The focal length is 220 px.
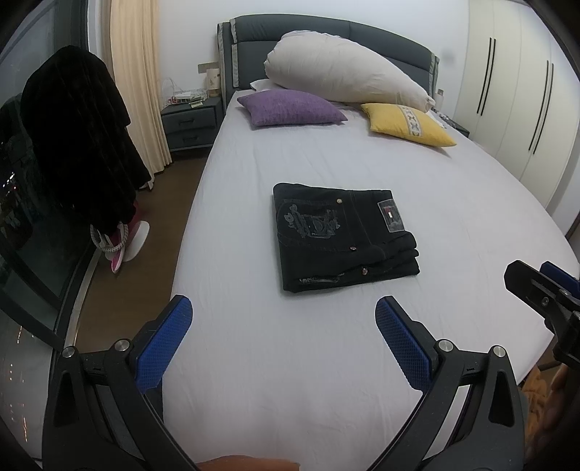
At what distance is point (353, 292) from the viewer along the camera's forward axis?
319 millimetres

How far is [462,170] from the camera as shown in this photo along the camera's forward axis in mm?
701

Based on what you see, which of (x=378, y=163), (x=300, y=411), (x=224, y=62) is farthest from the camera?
(x=224, y=62)

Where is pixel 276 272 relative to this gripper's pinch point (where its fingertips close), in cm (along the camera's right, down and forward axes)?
(-1.2, 2.6, 21.4)

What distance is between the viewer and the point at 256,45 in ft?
3.979

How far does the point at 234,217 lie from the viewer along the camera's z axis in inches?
17.05

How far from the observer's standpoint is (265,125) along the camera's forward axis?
794 mm

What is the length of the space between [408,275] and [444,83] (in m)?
2.513

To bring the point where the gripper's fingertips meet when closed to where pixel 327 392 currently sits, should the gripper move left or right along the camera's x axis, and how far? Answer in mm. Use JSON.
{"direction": "right", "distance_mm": 52}

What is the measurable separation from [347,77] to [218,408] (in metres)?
1.343

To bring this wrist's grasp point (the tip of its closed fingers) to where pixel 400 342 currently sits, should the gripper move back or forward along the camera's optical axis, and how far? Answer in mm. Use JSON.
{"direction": "back", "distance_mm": 51}

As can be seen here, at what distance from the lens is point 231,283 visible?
327 millimetres

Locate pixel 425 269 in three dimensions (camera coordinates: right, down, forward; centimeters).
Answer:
(26.1, 6.7, 35.0)

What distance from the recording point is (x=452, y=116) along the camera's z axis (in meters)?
1.770

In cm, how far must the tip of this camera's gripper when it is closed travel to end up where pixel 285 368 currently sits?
17.0

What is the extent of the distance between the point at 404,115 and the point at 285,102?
1.727 feet

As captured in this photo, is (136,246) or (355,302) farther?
(136,246)

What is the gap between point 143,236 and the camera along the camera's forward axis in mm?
1113

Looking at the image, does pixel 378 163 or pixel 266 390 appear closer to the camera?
pixel 266 390

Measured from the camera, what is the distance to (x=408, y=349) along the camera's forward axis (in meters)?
0.072

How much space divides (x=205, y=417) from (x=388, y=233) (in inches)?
15.63

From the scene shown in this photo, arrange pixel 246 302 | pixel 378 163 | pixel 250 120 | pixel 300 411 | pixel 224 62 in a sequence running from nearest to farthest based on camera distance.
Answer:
pixel 300 411 < pixel 246 302 < pixel 378 163 < pixel 250 120 < pixel 224 62

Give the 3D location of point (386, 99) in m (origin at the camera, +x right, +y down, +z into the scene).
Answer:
(0.558, -0.731, 0.970)

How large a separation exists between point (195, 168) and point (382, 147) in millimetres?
1399

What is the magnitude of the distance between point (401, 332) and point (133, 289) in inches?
45.97

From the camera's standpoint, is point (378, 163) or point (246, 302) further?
point (378, 163)

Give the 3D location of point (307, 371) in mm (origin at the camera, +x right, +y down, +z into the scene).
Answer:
(28, 170, 236)
